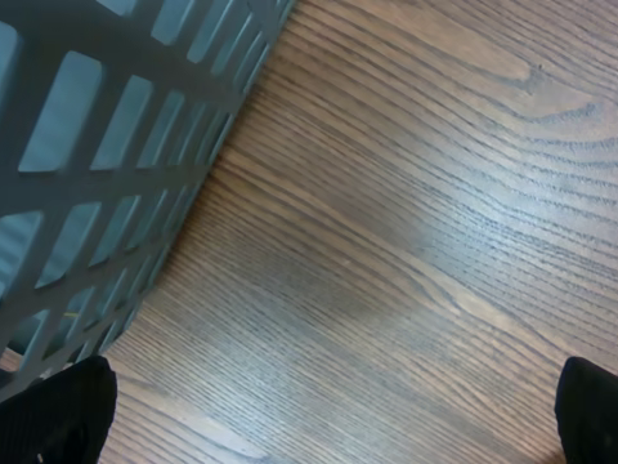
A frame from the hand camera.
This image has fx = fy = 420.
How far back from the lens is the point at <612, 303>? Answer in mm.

around 230 mm

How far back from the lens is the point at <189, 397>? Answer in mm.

around 278 mm

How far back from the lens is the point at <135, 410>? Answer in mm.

around 286 mm

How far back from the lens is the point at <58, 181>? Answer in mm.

around 100 mm

